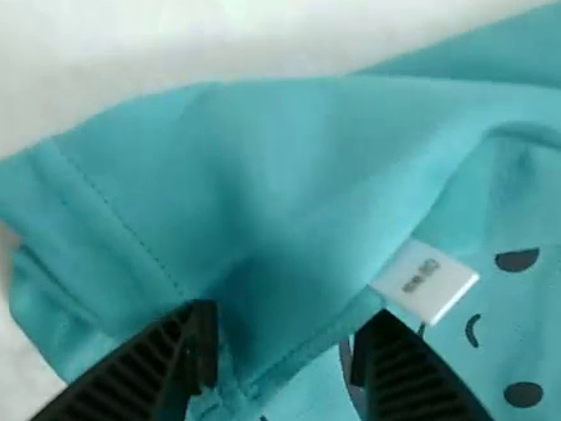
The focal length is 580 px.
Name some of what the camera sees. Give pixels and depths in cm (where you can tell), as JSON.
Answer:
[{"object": "white label", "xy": [426, 283]}, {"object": "teal shirt", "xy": [324, 161], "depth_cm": 13.2}]

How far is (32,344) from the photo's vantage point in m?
0.167

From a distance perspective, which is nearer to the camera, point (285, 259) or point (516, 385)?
point (285, 259)

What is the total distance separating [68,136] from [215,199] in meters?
0.040

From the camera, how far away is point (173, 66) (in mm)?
147

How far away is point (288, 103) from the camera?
0.444 feet

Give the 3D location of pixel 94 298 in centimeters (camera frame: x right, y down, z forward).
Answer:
(-4.9, 2.3, 14.8)

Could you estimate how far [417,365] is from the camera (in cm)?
10.5

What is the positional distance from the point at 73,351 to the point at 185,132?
0.067 meters

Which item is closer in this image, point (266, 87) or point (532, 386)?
point (266, 87)

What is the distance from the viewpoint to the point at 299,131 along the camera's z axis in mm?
134

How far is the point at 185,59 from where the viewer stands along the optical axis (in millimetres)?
147

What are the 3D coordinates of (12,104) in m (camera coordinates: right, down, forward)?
(-0.069, -0.027, 0.147)

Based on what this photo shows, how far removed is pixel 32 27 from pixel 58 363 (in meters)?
0.088

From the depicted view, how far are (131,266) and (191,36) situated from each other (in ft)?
0.196

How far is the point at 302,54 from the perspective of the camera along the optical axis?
0.149 metres

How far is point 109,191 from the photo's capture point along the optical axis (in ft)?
0.470
